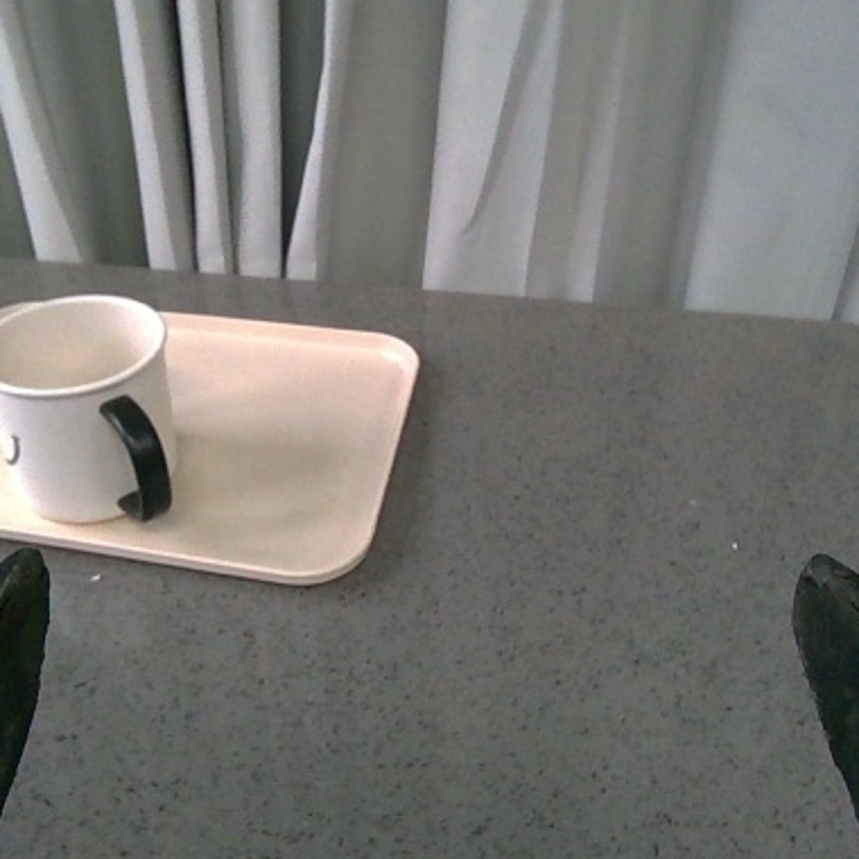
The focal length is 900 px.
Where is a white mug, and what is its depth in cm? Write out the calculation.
Location: (68, 367)
Endpoints: (65, 300), (83, 520)
Apparent span = √((83 − 65)² + (520 − 300)²) = 221 px
Real span ≈ 11.9 cm
Distance = focal length × real span ÷ apparent span = 900 × 11.9 ÷ 221 = 48.5 cm
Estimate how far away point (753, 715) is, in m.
0.363
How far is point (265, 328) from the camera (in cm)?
61.7
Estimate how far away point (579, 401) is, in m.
0.556
